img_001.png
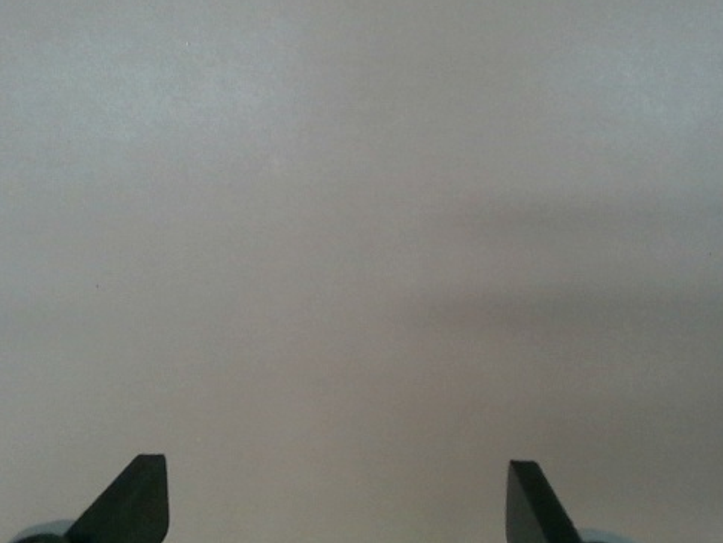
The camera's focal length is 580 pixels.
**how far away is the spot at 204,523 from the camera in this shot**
~64.3 cm

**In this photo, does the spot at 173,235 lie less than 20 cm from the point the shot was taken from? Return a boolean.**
False

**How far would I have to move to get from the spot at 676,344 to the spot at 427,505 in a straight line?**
~31.6 cm

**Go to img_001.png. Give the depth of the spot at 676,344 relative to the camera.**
~59.5 cm

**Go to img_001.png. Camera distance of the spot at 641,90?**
~54.8 cm

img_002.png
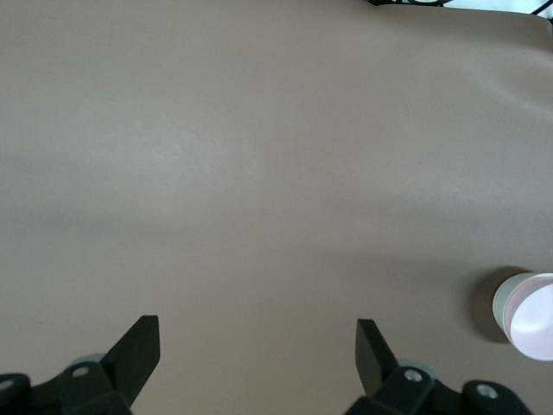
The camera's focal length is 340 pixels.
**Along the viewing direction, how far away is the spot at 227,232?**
~50.5 cm

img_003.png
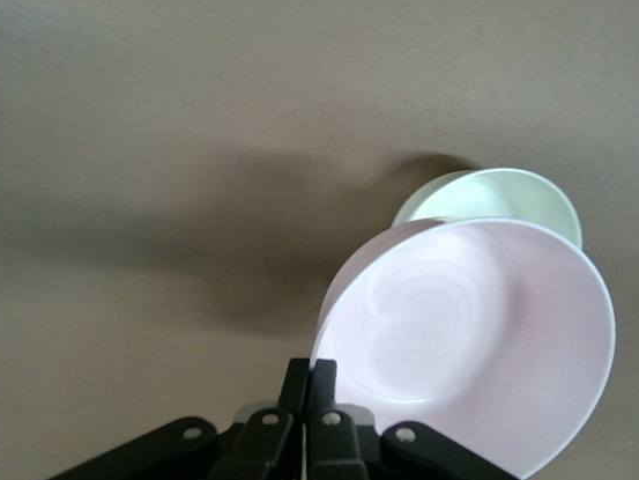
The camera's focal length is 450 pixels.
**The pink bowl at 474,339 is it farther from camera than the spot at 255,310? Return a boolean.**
False

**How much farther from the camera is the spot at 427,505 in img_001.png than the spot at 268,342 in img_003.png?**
33.9 cm

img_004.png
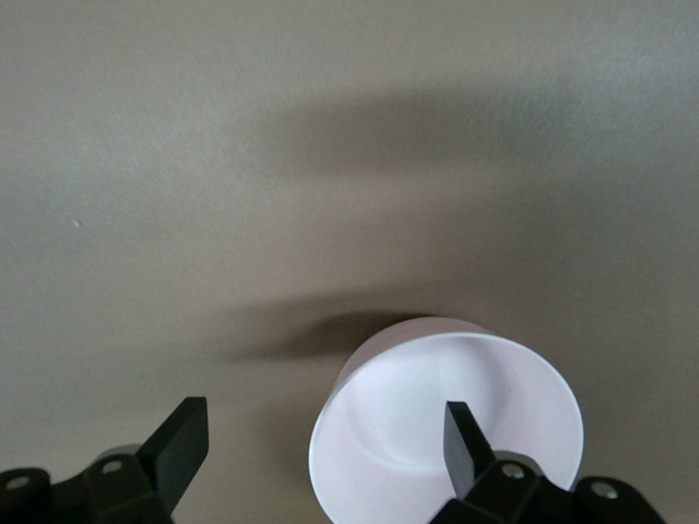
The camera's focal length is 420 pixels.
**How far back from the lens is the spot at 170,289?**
~19.8 cm

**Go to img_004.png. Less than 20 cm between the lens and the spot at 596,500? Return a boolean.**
True

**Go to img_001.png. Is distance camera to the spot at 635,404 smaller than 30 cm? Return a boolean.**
False

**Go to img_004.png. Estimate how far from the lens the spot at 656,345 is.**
~21.6 cm

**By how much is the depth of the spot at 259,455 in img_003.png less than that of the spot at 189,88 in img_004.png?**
7.0 cm

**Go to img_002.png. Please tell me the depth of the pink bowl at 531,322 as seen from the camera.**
~44.1 cm

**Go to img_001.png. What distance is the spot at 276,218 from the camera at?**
~57.7 cm

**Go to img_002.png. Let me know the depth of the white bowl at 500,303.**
~46.7 cm

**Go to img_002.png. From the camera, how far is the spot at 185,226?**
~50.7 cm

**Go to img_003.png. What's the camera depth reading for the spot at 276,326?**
~29.0 cm

